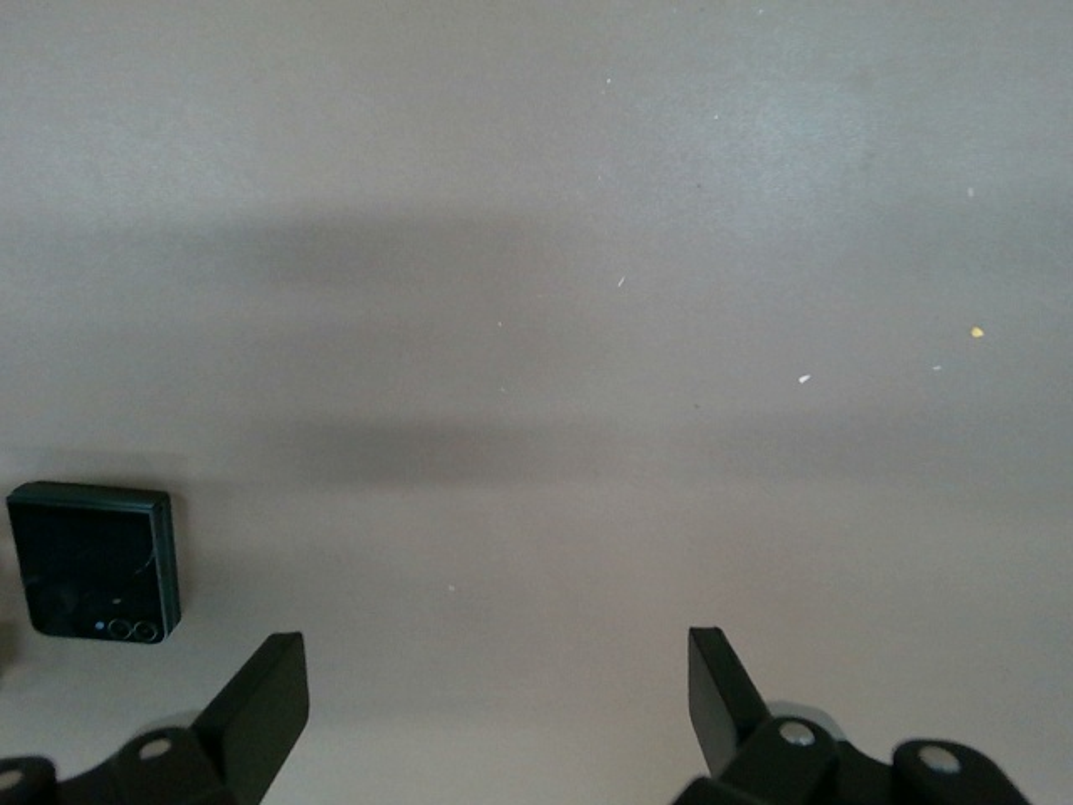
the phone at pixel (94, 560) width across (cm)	7.5
